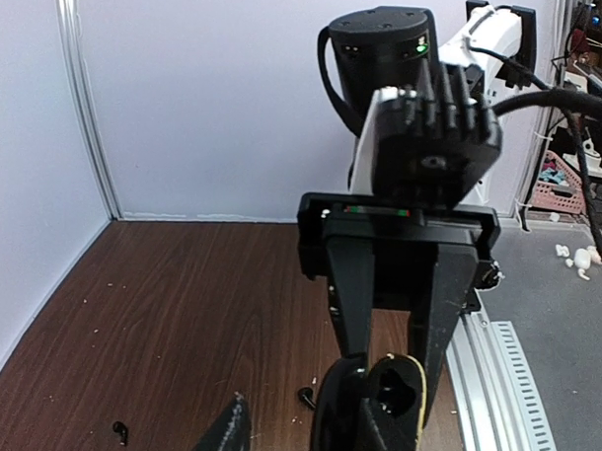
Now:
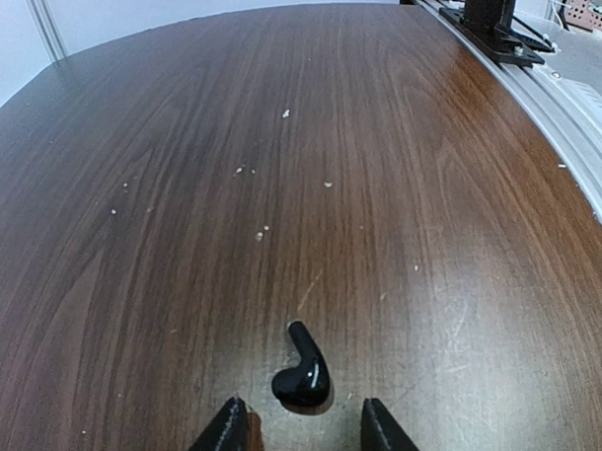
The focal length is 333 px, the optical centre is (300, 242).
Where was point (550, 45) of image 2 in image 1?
[495, 275]
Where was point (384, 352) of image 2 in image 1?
out of view
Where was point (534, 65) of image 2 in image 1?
[472, 313]
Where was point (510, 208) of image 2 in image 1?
hidden
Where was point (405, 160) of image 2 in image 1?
hidden
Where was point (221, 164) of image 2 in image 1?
[284, 415]
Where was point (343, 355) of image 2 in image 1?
out of view
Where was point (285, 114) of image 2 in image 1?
[314, 382]
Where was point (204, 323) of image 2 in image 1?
out of view
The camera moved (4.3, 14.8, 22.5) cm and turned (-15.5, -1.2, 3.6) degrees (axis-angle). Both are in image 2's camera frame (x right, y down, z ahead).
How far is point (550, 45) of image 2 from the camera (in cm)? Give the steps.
In image 1: (495, 275)
Lens distortion: too large to triangulate
Estimated depth ~ 29.8 cm
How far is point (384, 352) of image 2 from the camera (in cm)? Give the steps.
In image 1: out of view, so can't triangulate
Estimated depth ~ 10.9 cm
